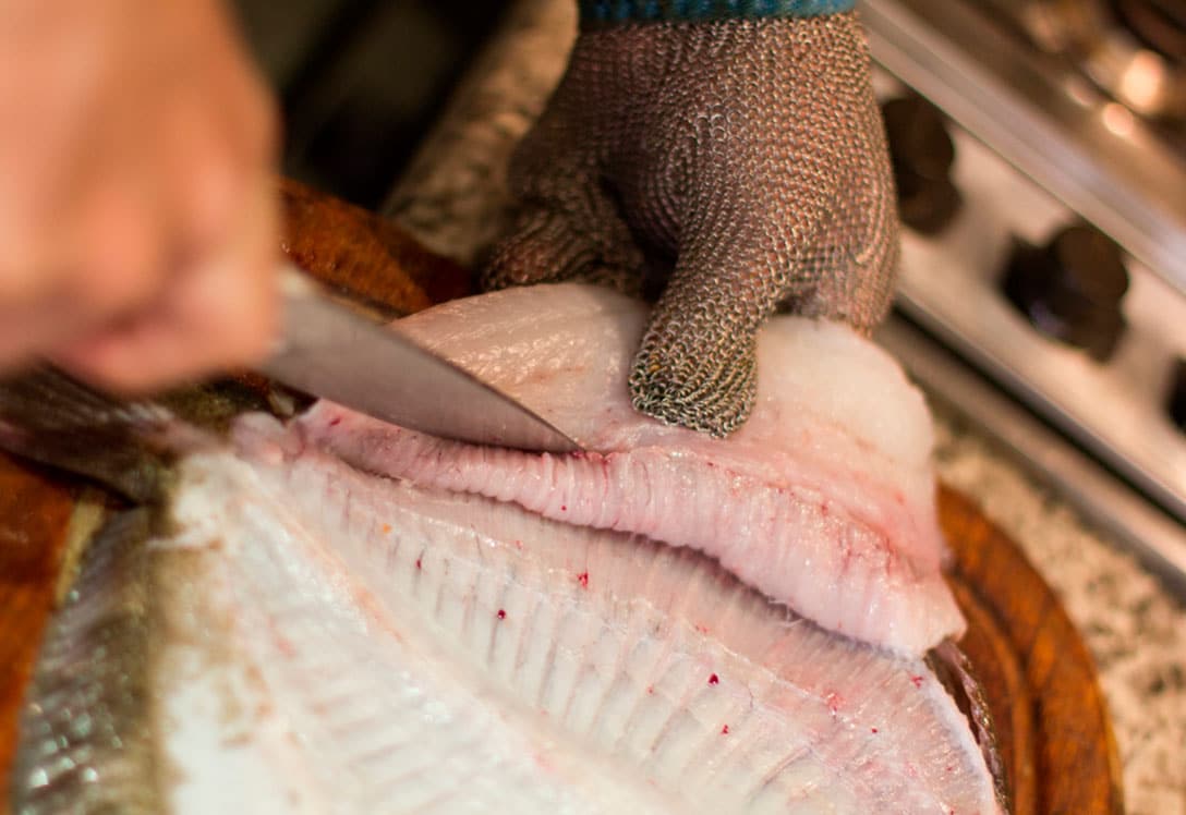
Operator: Estimate the depth separation of the white fish fillet at (x=697, y=488) relative to the knife at (x=392, y=375).
Robot: ~48 millimetres
Operator: From the camera's point of view, is the metal mesh glove at (x=710, y=194) more than 200 millimetres away? (yes/no)
Robot: yes
Operator: does point (x=1080, y=278) sit closer to the lens than point (x=568, y=684) does
(yes/no)
Robot: no
Operator: Can you tell how far point (x=530, y=370) is from the camera?
Robot: ~326 millimetres
Operator: Distance of point (x=236, y=561) from the lens?
Robot: ~292 millimetres
